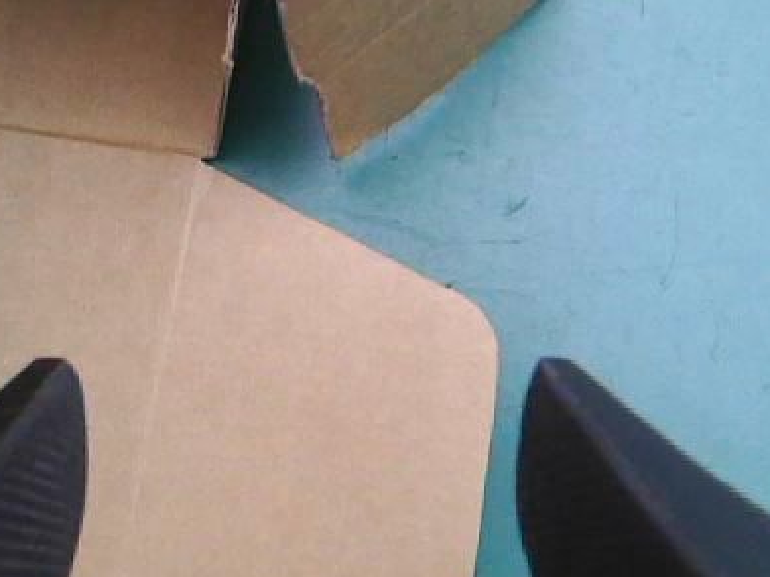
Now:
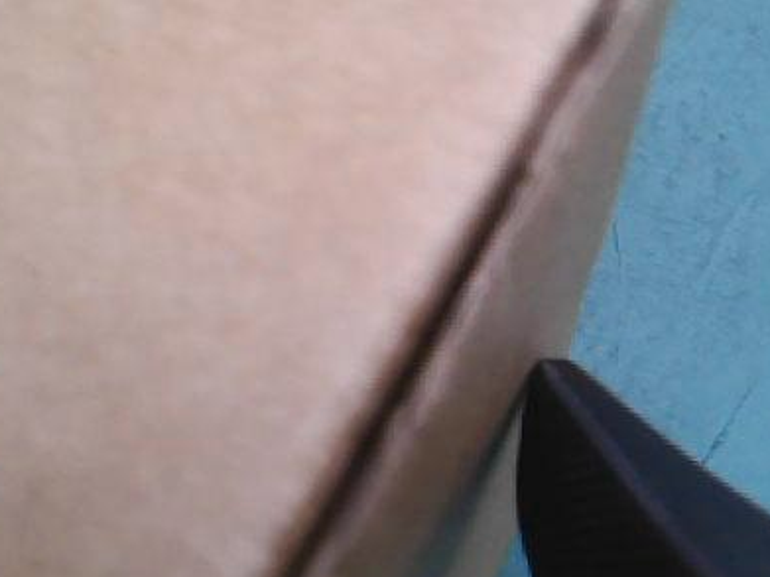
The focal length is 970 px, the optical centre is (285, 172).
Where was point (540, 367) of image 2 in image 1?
on the gripper
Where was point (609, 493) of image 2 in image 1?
on the gripper
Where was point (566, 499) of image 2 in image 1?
on the gripper
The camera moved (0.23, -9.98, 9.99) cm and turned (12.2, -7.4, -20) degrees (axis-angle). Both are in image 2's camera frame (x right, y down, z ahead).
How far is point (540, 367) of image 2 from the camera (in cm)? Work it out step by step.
Same point in image 1: it moves with the camera, so can't triangulate
Depth by eye ≈ 11.5 cm
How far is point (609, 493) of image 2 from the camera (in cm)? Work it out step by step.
Same point in image 1: it moves with the camera, so can't triangulate
Depth by eye ≈ 9.2 cm
